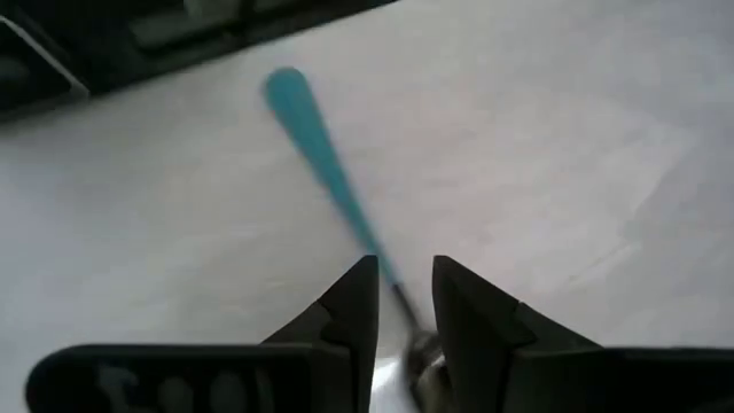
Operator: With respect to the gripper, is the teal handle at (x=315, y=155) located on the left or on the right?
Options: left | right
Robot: left
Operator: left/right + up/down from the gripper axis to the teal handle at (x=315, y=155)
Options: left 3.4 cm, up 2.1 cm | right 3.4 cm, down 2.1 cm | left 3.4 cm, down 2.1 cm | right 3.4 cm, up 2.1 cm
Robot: left 3.4 cm, up 2.1 cm
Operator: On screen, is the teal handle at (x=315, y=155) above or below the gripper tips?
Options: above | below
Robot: above
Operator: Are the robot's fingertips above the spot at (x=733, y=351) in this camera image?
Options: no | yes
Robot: yes
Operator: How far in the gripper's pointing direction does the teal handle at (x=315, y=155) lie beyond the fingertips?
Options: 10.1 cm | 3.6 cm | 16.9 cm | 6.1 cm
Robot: 6.1 cm
